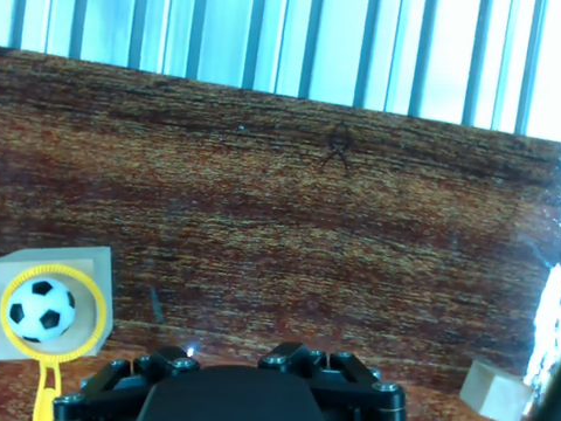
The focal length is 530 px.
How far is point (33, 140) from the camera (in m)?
0.361
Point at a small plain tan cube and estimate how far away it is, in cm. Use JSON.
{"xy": [497, 395], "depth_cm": 36.2}
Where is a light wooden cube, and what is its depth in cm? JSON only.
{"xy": [89, 259], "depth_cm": 31.3}
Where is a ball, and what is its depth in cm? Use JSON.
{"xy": [42, 299], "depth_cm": 28.1}
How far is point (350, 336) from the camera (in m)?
0.385
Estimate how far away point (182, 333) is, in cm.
37.8
